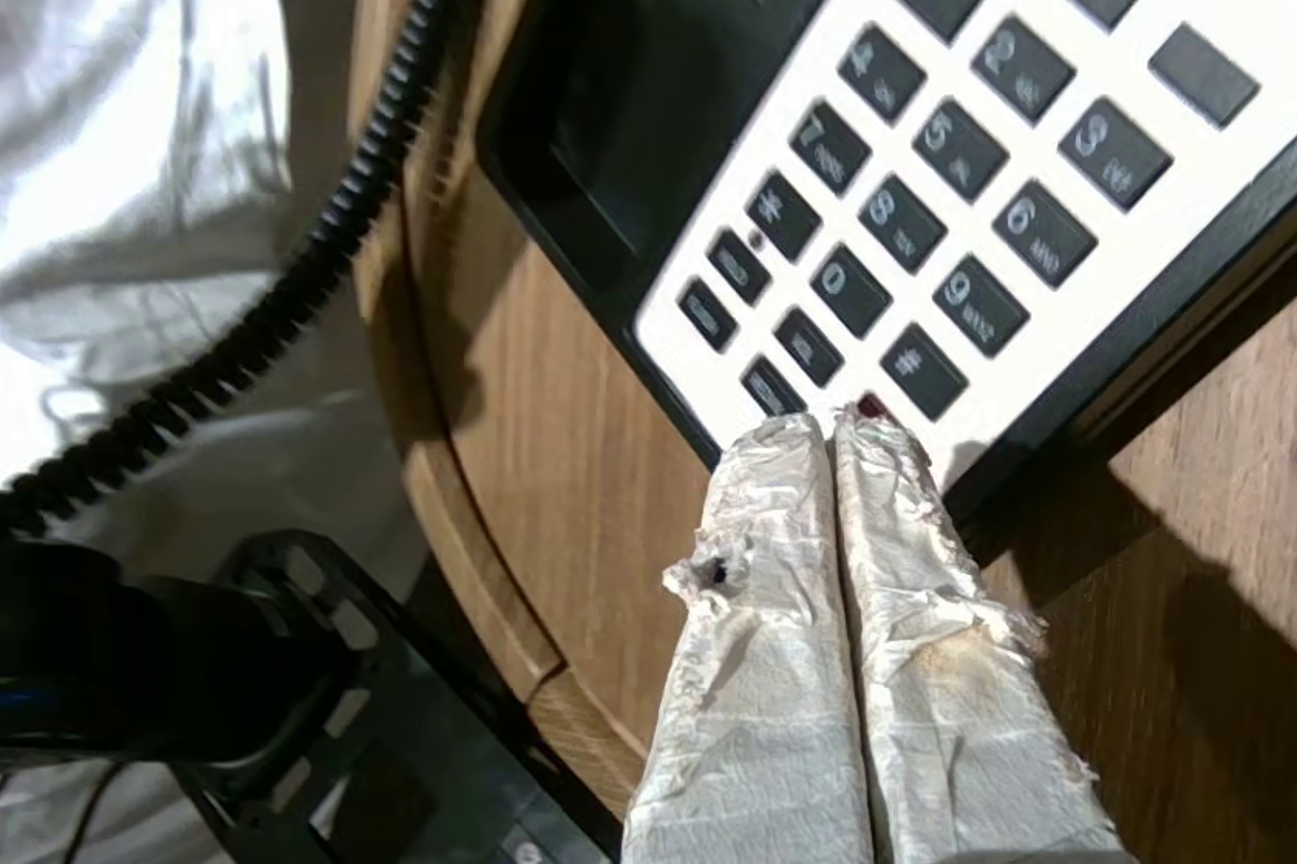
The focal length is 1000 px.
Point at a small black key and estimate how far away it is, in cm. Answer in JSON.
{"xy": [1110, 149], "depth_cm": 15.0}
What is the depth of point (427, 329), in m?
0.31
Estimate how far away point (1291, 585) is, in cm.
17.7
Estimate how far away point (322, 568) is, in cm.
51.2
